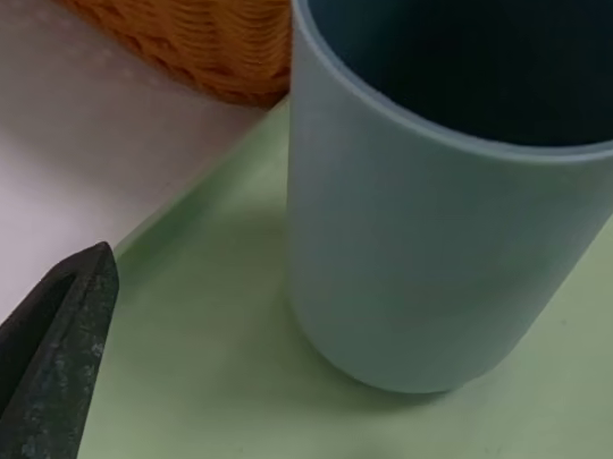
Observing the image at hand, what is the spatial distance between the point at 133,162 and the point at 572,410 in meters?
0.158

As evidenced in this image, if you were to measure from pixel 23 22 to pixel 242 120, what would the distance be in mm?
96

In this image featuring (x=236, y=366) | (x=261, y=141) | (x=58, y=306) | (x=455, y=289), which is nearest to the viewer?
(x=58, y=306)

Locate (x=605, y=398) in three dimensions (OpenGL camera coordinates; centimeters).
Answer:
(8.5, -4.8, -20.0)

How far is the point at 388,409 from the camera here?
195 mm

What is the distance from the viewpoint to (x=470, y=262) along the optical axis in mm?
136

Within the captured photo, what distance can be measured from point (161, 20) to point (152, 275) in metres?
0.081

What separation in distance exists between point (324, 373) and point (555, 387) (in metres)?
0.066

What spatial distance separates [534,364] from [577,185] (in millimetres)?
102

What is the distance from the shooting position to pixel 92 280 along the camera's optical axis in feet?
0.368

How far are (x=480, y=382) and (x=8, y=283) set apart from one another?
14.0 centimetres

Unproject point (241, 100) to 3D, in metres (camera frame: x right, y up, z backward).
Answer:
(-0.022, 0.044, -0.259)

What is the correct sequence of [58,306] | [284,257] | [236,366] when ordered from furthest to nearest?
[284,257] → [236,366] → [58,306]

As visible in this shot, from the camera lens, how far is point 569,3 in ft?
0.507

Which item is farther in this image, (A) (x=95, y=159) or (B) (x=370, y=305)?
(A) (x=95, y=159)

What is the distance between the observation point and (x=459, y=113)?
19.0 cm

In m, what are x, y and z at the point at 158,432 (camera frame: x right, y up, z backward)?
(-0.039, -0.053, -0.189)

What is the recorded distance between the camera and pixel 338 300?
0.551 ft

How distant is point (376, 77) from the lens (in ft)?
0.602

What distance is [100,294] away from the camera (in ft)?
0.378

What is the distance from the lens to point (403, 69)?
0.600 feet

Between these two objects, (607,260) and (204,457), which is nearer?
(204,457)
